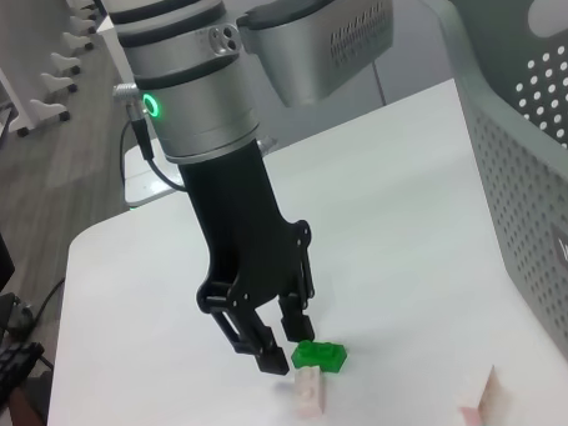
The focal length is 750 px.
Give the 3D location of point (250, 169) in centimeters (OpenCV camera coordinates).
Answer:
(-1.7, -2.2, 38.8)

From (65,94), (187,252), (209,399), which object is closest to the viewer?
(209,399)

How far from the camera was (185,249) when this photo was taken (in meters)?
0.65

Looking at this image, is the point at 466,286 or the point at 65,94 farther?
the point at 65,94

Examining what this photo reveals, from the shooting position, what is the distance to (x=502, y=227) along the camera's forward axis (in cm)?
42.6

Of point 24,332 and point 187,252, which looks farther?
point 24,332

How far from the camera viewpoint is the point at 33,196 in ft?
8.91

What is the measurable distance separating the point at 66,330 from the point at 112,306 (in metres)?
0.04

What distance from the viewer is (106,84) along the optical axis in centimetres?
353.7

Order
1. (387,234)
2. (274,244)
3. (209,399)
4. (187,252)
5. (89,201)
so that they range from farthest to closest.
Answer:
(89,201) > (187,252) > (387,234) > (209,399) > (274,244)

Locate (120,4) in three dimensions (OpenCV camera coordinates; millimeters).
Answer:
(-73, -94, 342)

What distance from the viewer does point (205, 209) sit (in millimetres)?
394

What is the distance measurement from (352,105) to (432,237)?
44.3 centimetres

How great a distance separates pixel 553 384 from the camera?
0.40 metres

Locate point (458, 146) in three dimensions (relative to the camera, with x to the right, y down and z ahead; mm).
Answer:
(147, -56, 632)

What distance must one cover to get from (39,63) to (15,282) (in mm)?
1784

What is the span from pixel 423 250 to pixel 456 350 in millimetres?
104

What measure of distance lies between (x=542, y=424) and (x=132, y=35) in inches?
10.83

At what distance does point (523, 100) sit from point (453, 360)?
0.529 ft

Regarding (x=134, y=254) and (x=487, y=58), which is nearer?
(x=487, y=58)

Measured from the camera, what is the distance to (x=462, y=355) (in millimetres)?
435

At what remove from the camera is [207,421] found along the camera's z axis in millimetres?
464

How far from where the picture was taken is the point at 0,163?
313.3 centimetres
